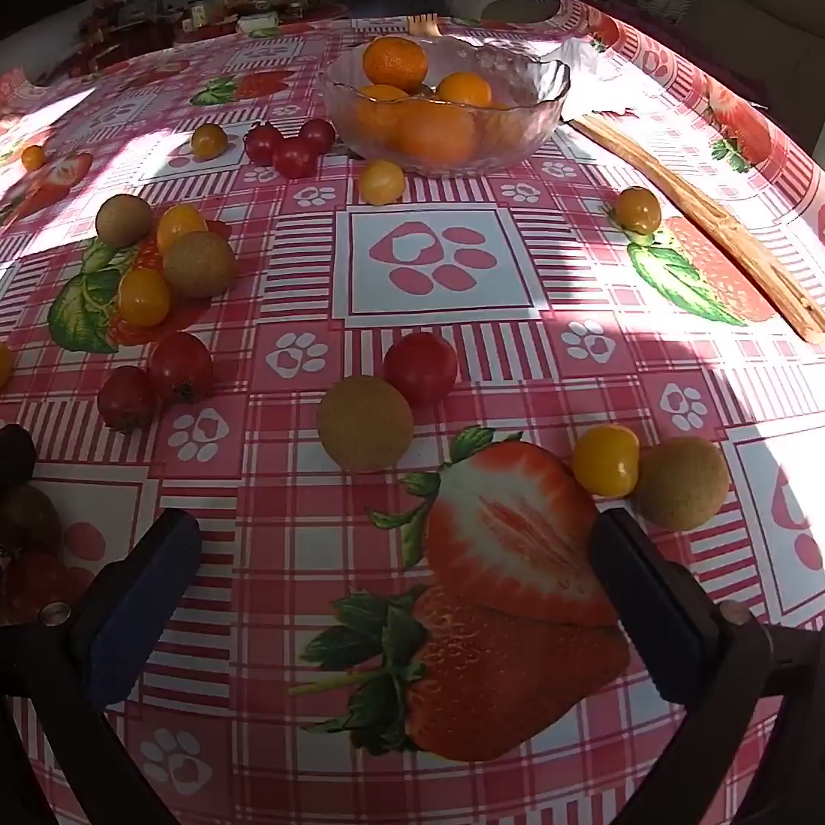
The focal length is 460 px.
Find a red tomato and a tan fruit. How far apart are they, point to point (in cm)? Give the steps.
Red tomato: at (423, 363), depth ≈ 12.2 cm
Tan fruit: at (365, 421), depth ≈ 11.2 cm
Offset in the image plane ≈ 2.1 cm
Depth offset = 12.2 - 11.2 = 1.0 cm
Distance = √(offset in the image plane² + depth offset²) = √(2.1² + 1.0²) = 2.3 cm
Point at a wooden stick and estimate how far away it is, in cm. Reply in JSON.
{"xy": [769, 275], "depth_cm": 16.0}
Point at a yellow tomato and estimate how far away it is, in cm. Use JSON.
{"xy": [606, 452], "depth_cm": 10.7}
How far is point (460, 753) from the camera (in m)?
0.079
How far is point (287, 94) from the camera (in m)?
0.285
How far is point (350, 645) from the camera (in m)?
0.096
